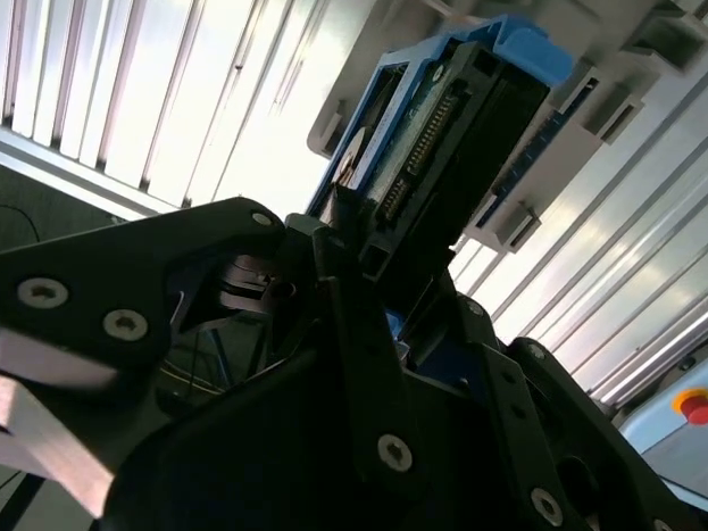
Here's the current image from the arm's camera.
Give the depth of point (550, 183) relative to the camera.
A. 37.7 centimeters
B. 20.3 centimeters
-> A
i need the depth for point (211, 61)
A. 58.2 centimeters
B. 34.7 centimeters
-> B
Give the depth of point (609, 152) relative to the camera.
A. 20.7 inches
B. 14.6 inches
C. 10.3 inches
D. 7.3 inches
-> B
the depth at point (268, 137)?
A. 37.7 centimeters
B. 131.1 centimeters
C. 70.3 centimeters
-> A
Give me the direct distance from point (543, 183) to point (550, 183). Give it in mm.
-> 6 millimeters.
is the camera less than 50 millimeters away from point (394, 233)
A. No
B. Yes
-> A
